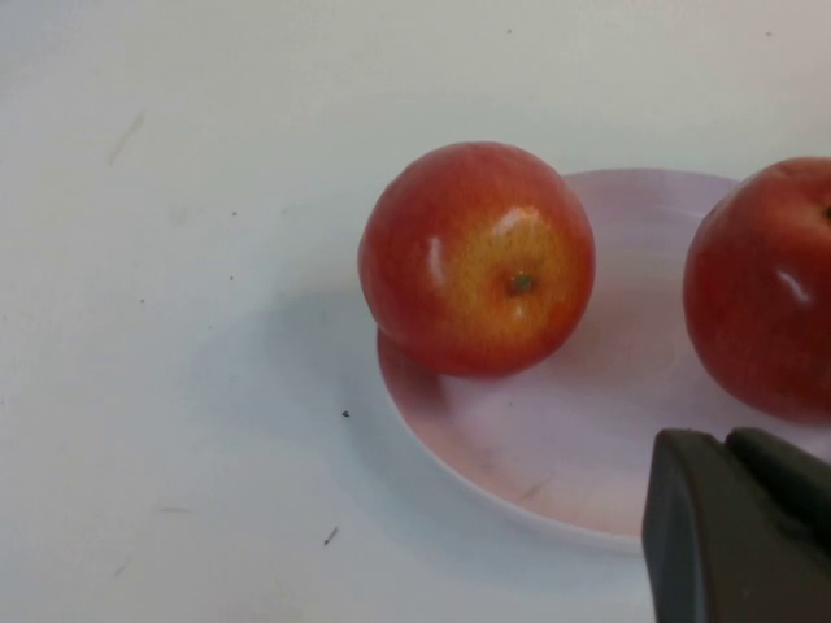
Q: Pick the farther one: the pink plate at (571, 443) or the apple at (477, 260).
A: The pink plate.
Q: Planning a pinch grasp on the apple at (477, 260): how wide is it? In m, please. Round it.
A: 0.07 metres.
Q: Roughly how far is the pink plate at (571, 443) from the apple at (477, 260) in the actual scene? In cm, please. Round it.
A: 8 centimetres.
